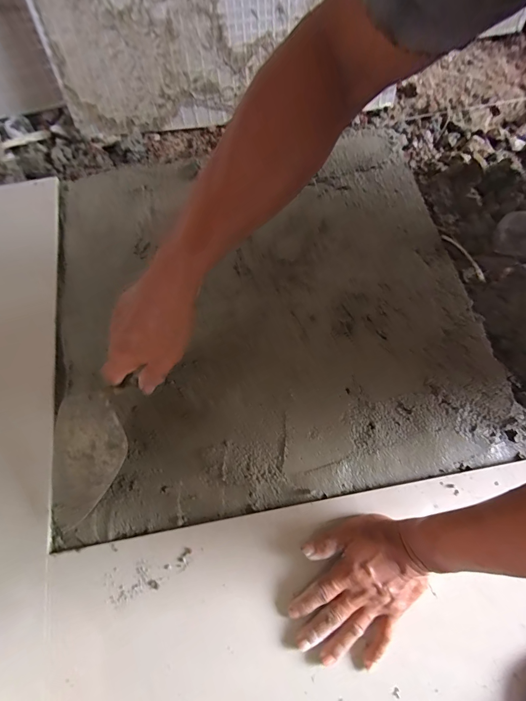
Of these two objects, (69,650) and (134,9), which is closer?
(69,650)

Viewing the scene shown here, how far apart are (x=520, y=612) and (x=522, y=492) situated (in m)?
0.200

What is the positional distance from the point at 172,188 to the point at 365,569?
62.2 cm

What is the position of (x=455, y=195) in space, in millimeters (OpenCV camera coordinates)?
(322, -248, 569)

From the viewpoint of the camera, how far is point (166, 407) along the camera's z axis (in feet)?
1.350

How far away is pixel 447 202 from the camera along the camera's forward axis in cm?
56.7

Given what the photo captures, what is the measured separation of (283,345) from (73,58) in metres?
0.600

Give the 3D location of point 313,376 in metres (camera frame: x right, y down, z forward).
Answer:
(0.068, 0.043, 0.428)

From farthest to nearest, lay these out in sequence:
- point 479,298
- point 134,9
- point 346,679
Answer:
point 134,9 > point 479,298 > point 346,679

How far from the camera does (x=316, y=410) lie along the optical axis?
0.408 metres

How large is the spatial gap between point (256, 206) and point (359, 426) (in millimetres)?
281

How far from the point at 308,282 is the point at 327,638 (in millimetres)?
441

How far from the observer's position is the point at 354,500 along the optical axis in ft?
1.153

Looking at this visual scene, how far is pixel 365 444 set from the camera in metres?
0.388

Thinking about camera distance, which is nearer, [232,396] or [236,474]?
[236,474]

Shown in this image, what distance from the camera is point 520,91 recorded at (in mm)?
692

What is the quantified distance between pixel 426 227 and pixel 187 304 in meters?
0.433

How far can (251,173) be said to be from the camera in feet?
0.873

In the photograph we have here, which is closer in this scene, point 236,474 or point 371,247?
point 236,474

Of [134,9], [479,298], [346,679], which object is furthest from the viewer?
[134,9]

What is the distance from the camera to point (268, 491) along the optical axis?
0.368m

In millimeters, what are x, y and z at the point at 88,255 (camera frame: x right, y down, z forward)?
(-276, -140, 519)

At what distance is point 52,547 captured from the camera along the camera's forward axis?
13.44 inches
